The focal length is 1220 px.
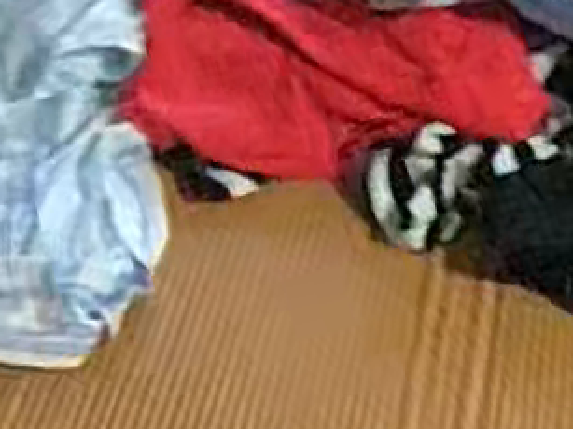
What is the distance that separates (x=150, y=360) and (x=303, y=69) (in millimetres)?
235

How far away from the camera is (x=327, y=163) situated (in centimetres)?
82.1

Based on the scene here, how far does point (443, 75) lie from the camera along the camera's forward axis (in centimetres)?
81.0

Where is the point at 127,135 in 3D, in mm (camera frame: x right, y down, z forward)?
(-108, -54, 830)

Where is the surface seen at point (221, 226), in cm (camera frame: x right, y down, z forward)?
(-4.3, 0.8, 80.8)

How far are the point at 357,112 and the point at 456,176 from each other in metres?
0.079

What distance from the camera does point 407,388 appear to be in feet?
2.407

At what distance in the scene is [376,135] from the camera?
0.816 meters

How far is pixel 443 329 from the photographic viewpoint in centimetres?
76.2

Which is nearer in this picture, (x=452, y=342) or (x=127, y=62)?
(x=452, y=342)

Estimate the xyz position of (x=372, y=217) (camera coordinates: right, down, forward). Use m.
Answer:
(0.056, 0.002, 0.801)

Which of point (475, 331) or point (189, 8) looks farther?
point (189, 8)

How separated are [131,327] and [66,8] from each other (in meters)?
0.262

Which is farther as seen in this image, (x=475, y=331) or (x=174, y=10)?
(x=174, y=10)

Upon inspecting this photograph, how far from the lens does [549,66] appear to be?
809 millimetres

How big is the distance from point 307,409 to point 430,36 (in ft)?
0.879

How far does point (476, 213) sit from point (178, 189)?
0.198 meters

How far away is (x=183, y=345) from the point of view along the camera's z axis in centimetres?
74.8

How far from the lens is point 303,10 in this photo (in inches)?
34.11

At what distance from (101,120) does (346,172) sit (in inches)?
6.73

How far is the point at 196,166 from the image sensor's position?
0.827 metres
